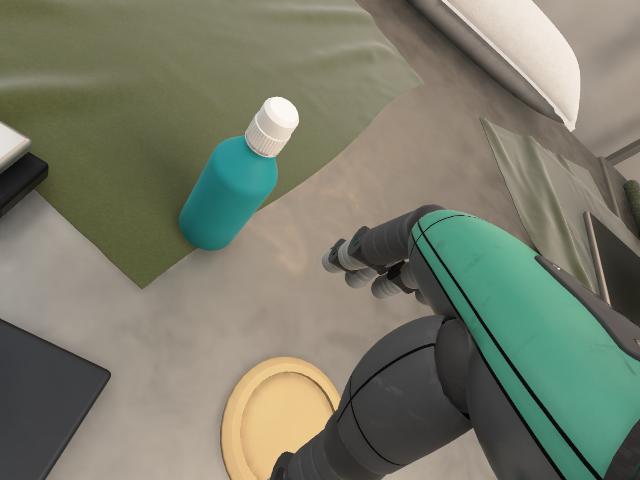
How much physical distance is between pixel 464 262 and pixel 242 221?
1.003 feet

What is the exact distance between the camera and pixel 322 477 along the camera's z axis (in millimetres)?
120

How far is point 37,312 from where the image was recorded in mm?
322

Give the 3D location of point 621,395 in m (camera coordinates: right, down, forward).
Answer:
(0.050, 0.026, 0.066)

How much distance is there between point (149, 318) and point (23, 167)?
164mm

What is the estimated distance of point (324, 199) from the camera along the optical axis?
0.566 m

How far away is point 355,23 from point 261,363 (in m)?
0.758

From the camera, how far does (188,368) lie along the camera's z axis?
1.203 feet

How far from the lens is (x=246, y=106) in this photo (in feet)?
1.840

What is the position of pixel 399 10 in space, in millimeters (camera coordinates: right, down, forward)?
(206, -595, 1036)

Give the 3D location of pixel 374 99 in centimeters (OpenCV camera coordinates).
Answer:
(10.4, -26.8, 76.3)

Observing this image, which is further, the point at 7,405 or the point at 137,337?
the point at 137,337

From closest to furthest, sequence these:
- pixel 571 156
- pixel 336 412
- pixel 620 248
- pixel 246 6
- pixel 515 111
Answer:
1. pixel 336 412
2. pixel 246 6
3. pixel 620 248
4. pixel 515 111
5. pixel 571 156

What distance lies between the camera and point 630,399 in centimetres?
6.5

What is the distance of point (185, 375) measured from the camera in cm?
36.3

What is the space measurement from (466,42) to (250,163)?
3.246ft

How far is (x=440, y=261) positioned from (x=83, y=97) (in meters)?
0.450

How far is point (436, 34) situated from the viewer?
1.109 metres

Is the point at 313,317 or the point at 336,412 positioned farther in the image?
the point at 313,317

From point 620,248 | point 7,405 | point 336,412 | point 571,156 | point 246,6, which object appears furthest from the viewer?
point 571,156

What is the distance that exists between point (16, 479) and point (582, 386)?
33.2cm

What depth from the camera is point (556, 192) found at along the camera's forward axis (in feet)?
3.367

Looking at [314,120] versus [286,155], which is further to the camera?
[314,120]
